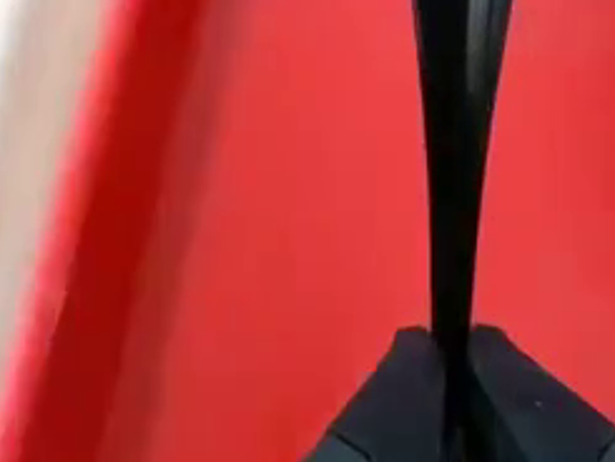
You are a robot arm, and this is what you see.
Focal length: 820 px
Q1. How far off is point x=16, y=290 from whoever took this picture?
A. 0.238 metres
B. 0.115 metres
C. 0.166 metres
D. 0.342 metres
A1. A

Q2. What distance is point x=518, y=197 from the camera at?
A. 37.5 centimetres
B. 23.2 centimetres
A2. B

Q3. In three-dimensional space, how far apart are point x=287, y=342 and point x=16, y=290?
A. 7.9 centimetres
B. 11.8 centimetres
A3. A

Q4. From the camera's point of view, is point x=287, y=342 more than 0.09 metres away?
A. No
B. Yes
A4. B

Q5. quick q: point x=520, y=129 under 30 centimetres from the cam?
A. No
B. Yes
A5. B

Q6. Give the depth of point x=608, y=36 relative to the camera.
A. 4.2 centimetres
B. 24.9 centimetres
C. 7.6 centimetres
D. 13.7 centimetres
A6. B

